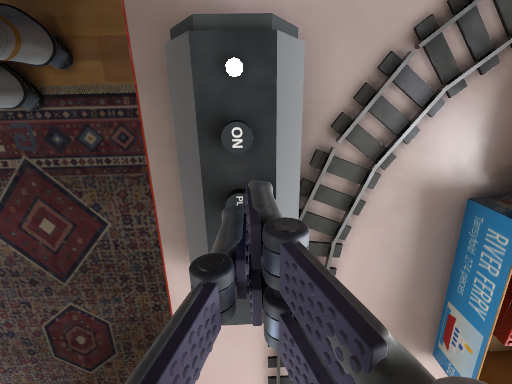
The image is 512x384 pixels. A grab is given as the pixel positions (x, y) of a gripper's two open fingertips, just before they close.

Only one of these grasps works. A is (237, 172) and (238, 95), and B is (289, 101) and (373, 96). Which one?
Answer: A

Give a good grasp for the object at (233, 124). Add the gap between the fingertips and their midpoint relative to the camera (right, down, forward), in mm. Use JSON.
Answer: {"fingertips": [[203, 131], [272, 141]], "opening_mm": 38, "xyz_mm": [-10, -31, 152]}

